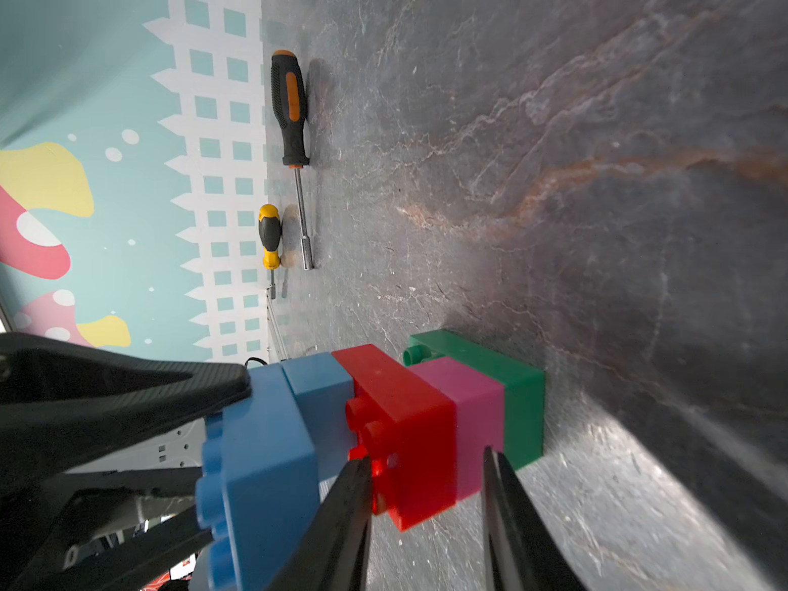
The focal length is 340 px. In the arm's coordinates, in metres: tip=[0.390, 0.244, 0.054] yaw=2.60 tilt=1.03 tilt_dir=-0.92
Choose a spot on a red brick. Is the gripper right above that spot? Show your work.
Red brick: pixel (406, 410)
Where the gripper would land: (439, 490)
Error right in the picture ≈ -0.010 m
Error up in the picture ≈ 0.020 m
Picture right, in the arm's axes = (cos(yaw), sin(yaw)) = (cos(2.60), sin(2.60)) = (-0.857, 0.516)
Picture up, in the arm's axes = (-sin(yaw), cos(yaw)) = (-0.516, -0.857)
Move = error right × picture right + error up × picture up = -0.010 × (-0.857, 0.516) + 0.020 × (-0.516, -0.857) = (-0.002, -0.022) m
Goal = tip + move = (0.390, 0.244) + (-0.002, -0.022) = (0.388, 0.222) m
Length of the move = √((-0.002)² + (-0.022)²) = 0.022 m
Lined up (within 0.02 m)? 0.022 ≥ 0.02, so no
